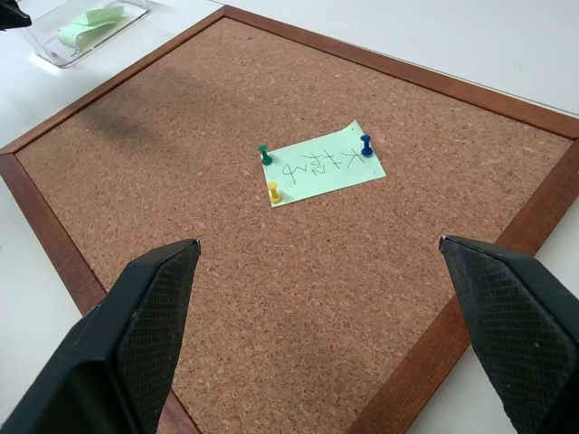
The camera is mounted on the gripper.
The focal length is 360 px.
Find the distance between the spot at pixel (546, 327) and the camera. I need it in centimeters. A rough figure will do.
6cm

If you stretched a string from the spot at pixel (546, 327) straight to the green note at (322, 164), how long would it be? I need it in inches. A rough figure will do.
7in

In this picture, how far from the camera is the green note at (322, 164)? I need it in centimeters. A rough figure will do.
24cm

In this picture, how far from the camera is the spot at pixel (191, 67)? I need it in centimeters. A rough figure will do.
35cm

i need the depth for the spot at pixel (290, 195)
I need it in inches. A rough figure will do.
9in

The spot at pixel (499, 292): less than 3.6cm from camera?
No

